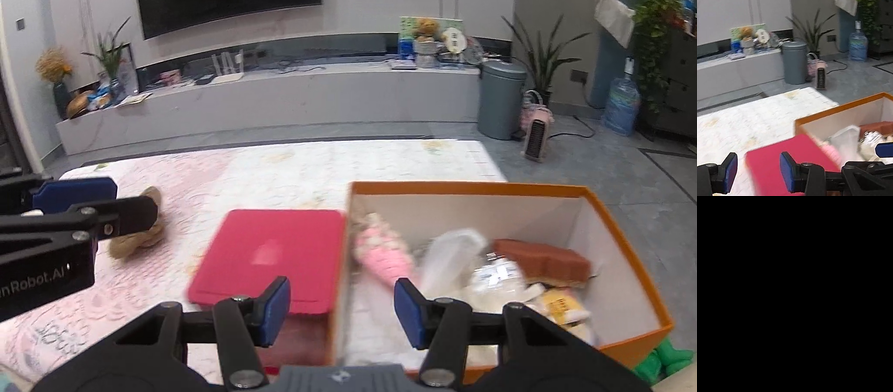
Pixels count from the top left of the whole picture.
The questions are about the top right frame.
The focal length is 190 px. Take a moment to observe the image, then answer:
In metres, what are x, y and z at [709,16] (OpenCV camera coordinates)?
(-0.802, -0.826, 1.652)

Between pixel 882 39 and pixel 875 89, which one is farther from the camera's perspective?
pixel 882 39

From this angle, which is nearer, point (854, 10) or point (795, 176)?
point (795, 176)

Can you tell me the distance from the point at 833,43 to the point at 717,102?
174.8 cm

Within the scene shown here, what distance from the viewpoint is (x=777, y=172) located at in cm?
25.8

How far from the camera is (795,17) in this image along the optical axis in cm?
212.7

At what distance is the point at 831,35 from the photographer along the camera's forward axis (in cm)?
251.5

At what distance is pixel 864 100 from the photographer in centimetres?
46.3

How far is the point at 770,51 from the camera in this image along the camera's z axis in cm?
189.8

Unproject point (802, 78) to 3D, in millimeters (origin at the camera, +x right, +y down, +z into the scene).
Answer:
(76, -192, 1900)

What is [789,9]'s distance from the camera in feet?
6.740

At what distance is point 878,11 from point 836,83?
1391 millimetres

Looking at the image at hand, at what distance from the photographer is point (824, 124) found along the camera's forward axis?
0.425m

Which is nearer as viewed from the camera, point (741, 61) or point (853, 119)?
point (853, 119)

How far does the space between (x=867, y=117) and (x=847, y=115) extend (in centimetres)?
8.0

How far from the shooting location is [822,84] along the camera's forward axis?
1716mm

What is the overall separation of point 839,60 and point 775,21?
104.9 cm
